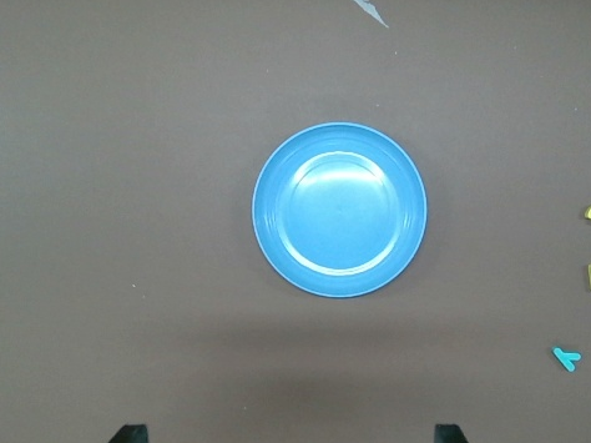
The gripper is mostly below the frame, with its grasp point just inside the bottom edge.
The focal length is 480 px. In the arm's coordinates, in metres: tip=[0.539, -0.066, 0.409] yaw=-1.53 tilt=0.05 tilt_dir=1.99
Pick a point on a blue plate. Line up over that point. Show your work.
Blue plate: pixel (339, 200)
Where the gripper would land: (330, 268)
Error right in the image ≈ 0.012 m
Error up in the image ≈ 0.080 m
Image right, in the arm's axes = (cos(yaw), sin(yaw)) = (cos(-1.53), sin(-1.53)) = (0.041, -0.999)
Image up, in the arm's axes = (-sin(yaw), cos(yaw)) = (0.999, 0.041)
Move = error right · image right + error up · image up = 0.012 · (0.041, -0.999) + 0.080 · (0.999, 0.041) = (0.080, -0.009) m
Target = tip + move = (0.539, -0.066) + (0.080, -0.009) = (0.619, -0.075) m
Length of the move = √(0.080² + (-0.009)²) = 0.081 m
Lined up before moving (within 0.02 m)? 0.081 ≥ 0.02, so no
